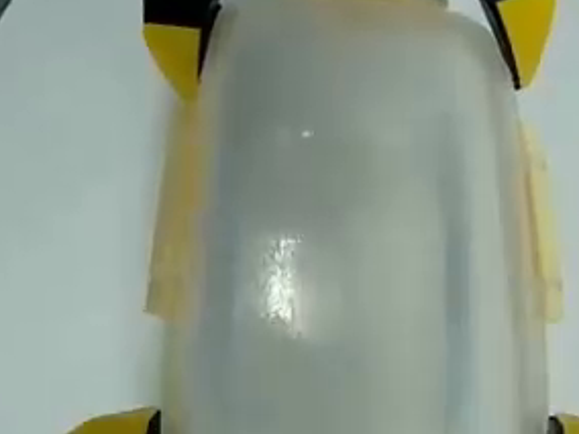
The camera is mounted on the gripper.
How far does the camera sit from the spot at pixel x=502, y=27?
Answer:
Looks like 11.4 cm.
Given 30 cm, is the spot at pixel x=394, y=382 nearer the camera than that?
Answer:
Yes
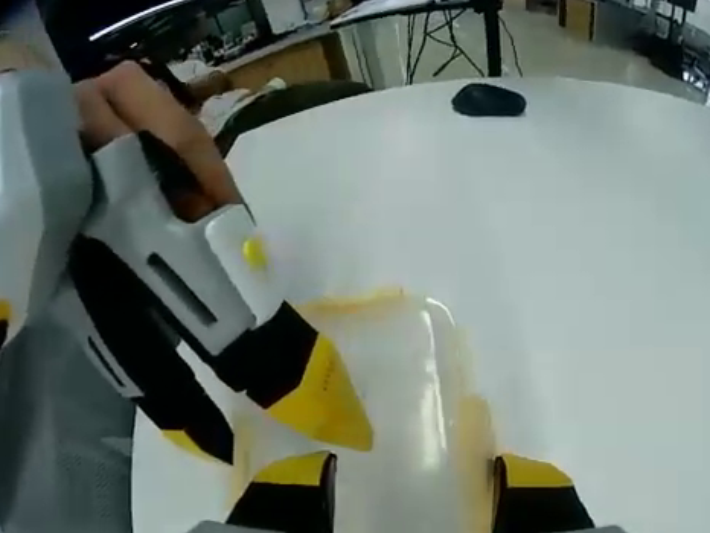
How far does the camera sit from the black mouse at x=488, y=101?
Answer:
Looks like 36.6 cm.
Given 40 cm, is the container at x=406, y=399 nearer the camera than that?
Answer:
Yes
